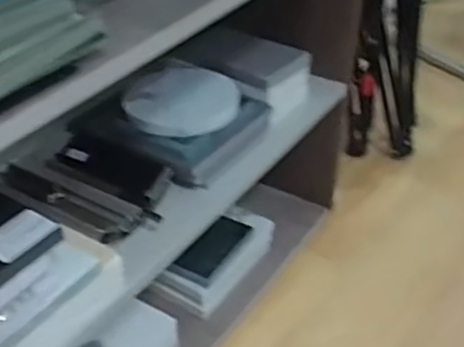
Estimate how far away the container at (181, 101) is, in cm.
82.0
